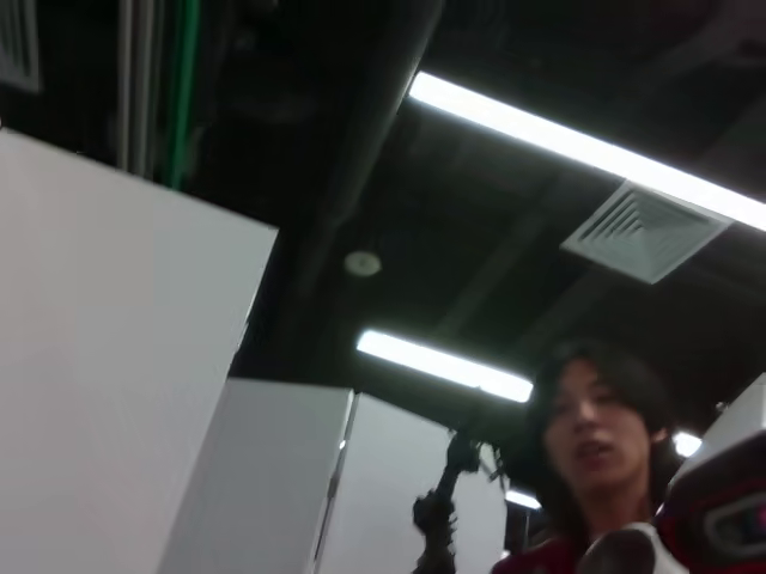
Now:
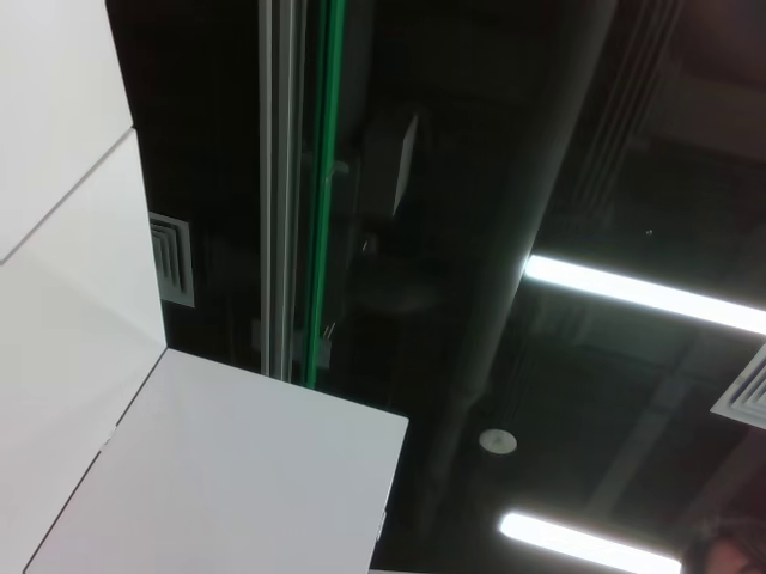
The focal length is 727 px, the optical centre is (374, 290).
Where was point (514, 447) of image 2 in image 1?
[377, 269]
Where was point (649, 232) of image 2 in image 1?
[535, 62]
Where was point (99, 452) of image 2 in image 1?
out of view
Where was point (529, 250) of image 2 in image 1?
[416, 66]
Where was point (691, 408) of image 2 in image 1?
[543, 242]
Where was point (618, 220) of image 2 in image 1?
[508, 44]
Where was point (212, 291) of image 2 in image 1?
[60, 75]
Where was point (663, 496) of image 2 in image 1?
[507, 321]
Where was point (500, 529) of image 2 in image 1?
[357, 345]
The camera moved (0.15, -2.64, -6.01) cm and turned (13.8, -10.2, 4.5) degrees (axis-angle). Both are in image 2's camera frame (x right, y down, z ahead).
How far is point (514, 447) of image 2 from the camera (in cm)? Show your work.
In image 1: (377, 269)
Lens distortion: small
With the camera's turn undone = (377, 269) rotated by (-13.8, 10.2, -4.5) degrees = (515, 442)
Shift in y = 442 - 447 = -5 px, too small to triangulate
Estimated depth ≈ 313.1 cm
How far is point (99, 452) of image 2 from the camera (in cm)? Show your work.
In image 1: out of view, so can't triangulate
Estimated depth ≈ 94.0 cm
